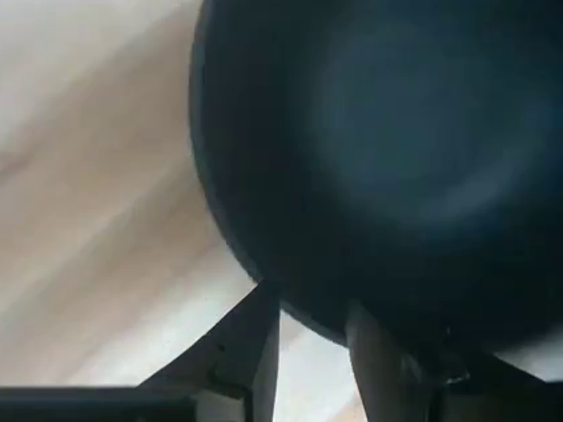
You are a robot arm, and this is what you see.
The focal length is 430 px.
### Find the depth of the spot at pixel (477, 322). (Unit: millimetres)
I'd estimate 145 mm.

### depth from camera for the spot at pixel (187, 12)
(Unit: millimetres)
166 mm from the camera.

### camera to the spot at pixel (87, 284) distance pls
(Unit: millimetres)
It's about 159 mm away.

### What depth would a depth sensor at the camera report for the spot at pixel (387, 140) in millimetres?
Maybe 168 mm.

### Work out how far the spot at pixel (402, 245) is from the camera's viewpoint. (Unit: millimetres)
I'd estimate 163 mm.

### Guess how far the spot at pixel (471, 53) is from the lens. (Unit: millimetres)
Estimated at 165 mm.

